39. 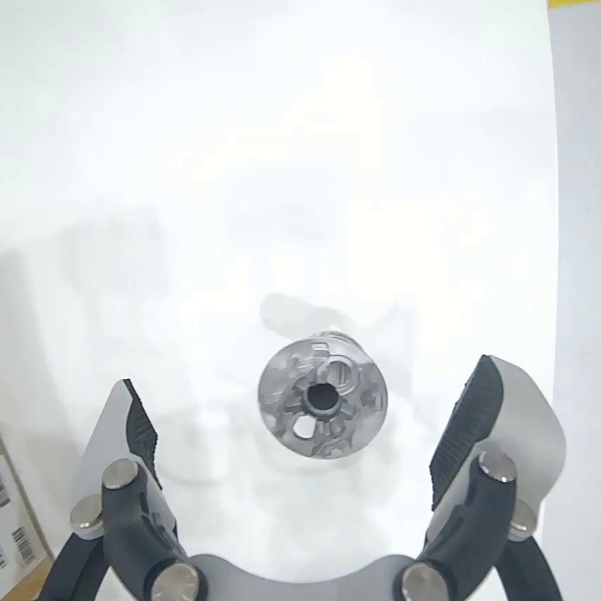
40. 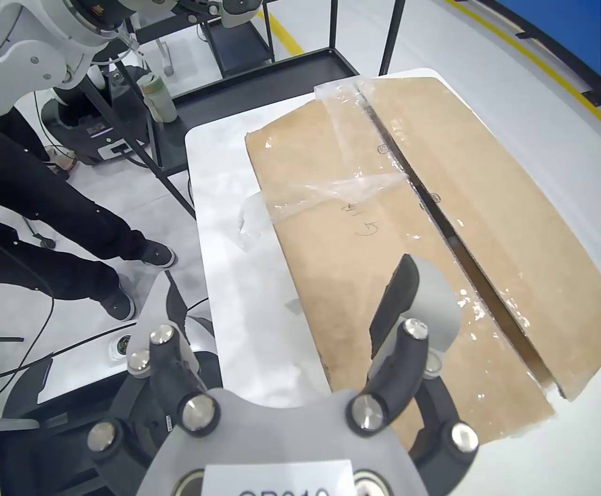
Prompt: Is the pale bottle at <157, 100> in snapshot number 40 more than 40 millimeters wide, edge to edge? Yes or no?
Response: yes

